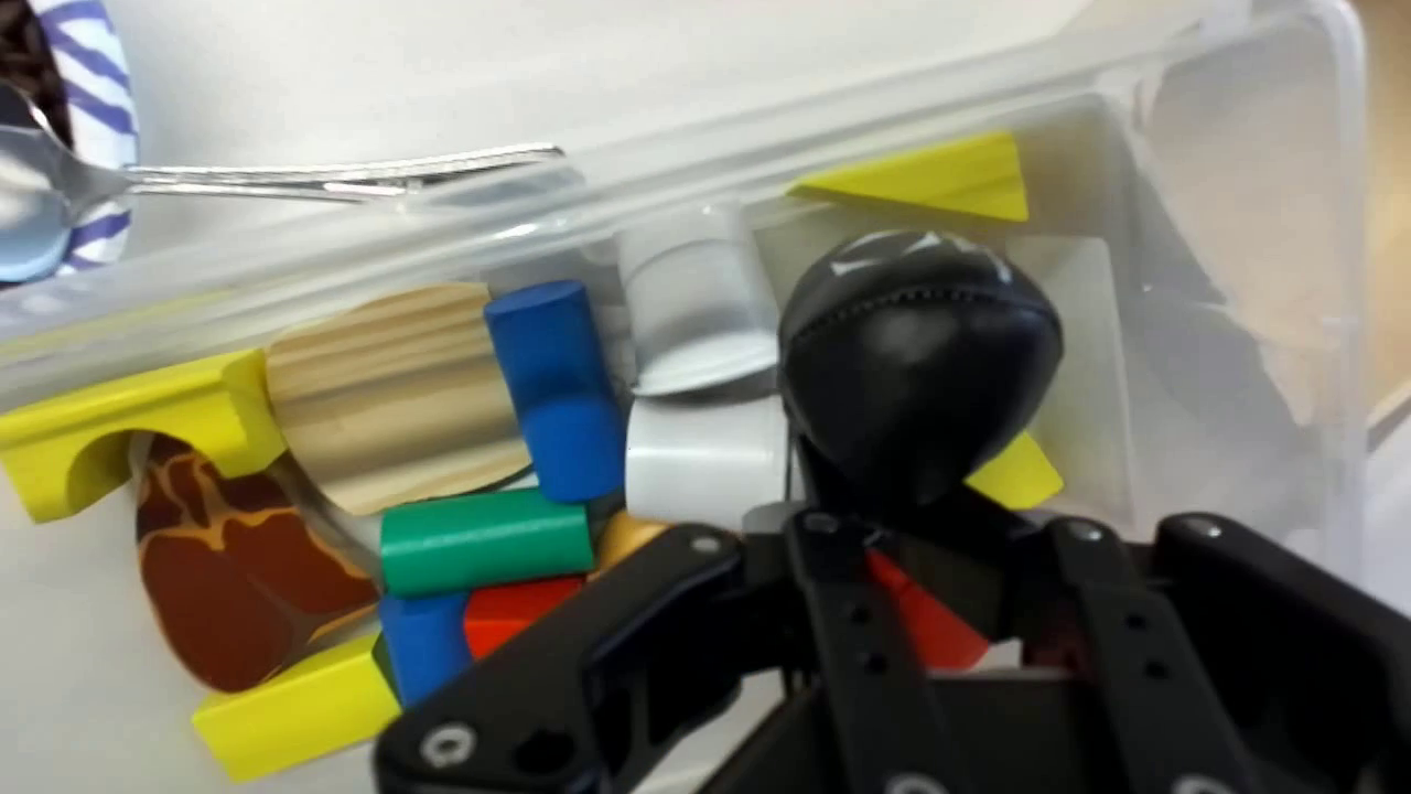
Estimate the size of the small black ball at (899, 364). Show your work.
Physical span ≈ 4.6 cm
Edges: (805, 443), (1016, 267)
Span in pixels = √((1016 - 805)² + (443 - 267)²) = 275 px
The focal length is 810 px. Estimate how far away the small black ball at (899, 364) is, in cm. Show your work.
Distance = focal length × physical span / span in pixels = 810 × 4.6 / 275 = 13.5 cm
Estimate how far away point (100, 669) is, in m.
0.260
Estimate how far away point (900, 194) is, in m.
0.220
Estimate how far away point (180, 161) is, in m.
0.221
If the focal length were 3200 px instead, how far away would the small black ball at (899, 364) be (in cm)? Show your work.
Distance = focal length × physical span / span in pixels = 3200 × 4.6 / 275 = 53.5 cm
